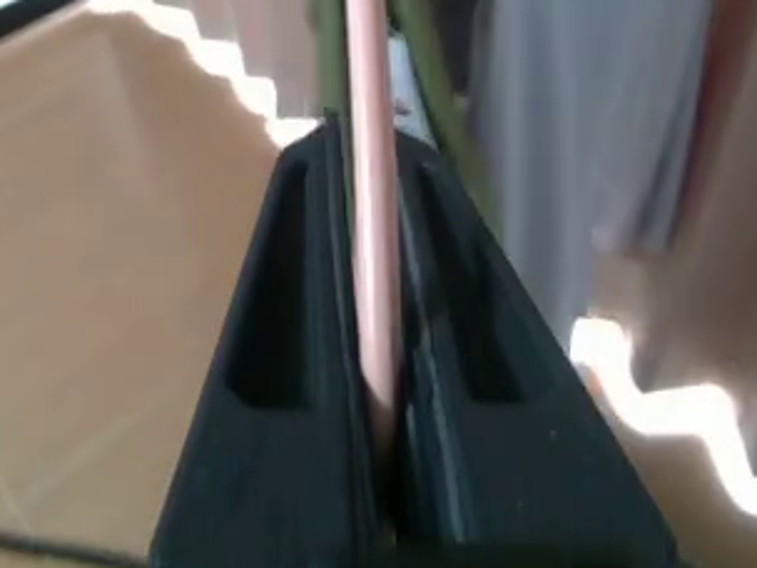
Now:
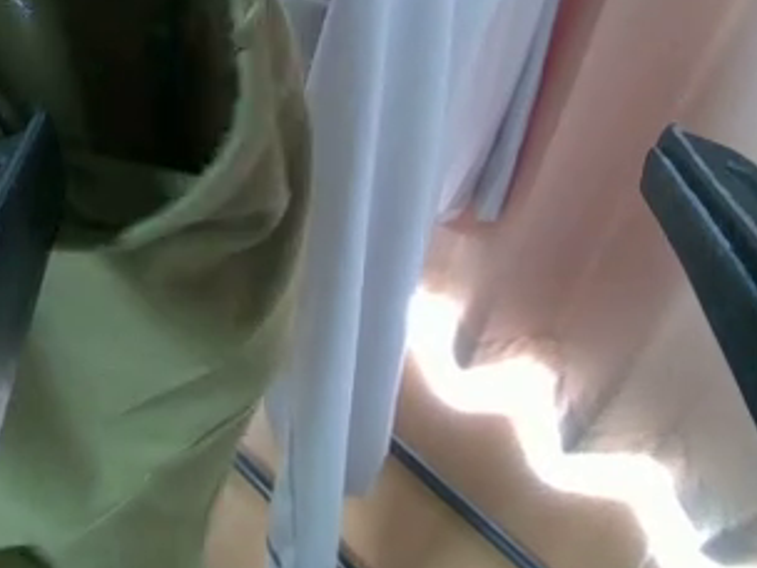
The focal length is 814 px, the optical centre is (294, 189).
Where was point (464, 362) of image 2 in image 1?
[644, 386]
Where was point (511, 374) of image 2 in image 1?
[695, 397]
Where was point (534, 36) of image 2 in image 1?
[688, 76]
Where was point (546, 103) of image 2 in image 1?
[708, 137]
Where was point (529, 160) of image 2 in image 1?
[695, 191]
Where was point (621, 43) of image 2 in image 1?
out of view
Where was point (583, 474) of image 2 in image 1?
out of view
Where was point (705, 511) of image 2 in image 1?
out of view
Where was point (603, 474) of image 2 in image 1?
out of view
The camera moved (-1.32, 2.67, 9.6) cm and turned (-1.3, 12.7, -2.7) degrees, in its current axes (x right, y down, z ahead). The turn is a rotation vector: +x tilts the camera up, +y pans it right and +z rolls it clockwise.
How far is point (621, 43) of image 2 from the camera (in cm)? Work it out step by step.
Same point in image 1: out of view, so can't triangulate
Depth ≈ 67.8 cm
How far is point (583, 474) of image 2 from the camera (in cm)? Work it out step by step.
Same point in image 1: out of view, so can't triangulate
Depth ≈ 101.2 cm
